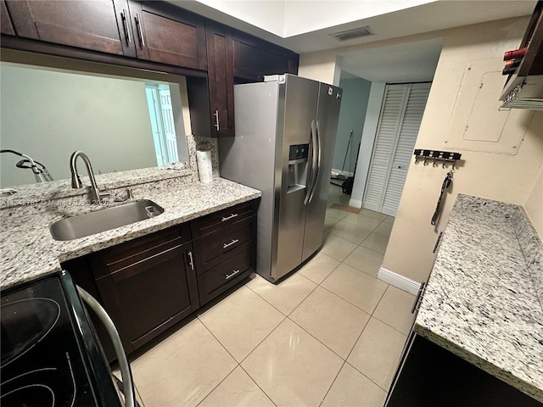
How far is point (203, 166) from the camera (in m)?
1.993
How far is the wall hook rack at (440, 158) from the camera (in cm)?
170.6
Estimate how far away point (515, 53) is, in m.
0.742
